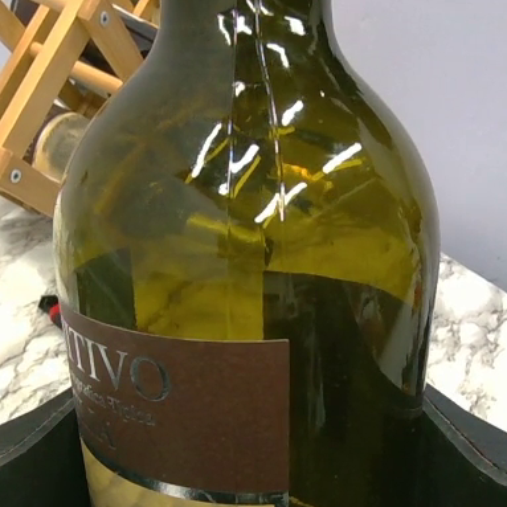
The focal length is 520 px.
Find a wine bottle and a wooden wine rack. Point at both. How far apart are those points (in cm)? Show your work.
Wine bottle: at (246, 236), depth ≈ 7.3 cm
Wooden wine rack: at (39, 74), depth ≈ 28.2 cm
Gap in the image plane ≈ 17.6 cm
Depth gap = 28.2 - 7.3 = 20.9 cm
Distance = sqrt(gap in the image plane^2 + depth gap^2) = sqrt(17.6^2 + 20.9^2) = 27.3 cm
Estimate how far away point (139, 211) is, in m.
0.075
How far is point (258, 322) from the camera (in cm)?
7.4
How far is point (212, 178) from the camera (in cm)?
7.3
